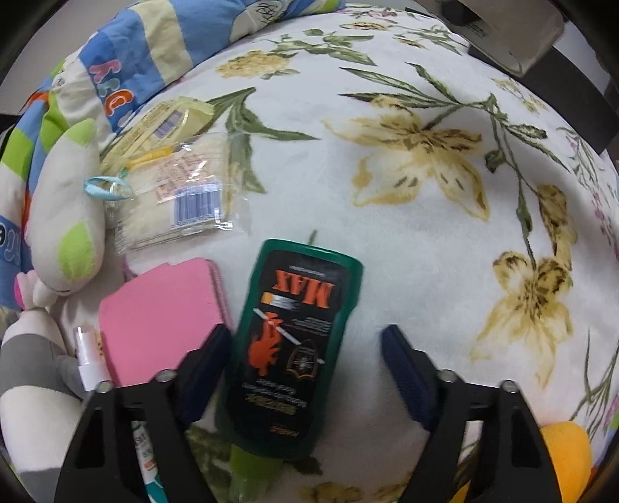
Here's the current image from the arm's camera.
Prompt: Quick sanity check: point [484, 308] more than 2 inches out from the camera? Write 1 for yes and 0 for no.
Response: 1

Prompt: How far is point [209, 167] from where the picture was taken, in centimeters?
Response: About 14.4 centimeters from the camera.

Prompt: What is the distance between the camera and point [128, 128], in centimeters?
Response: I'd estimate 20.6 centimeters.

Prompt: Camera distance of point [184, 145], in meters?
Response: 0.146 meters from the camera.

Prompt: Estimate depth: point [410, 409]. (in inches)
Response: Looks like 2.7 inches.

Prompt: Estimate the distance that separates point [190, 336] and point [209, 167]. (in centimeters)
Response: Roughly 10.9 centimeters in a straight line.

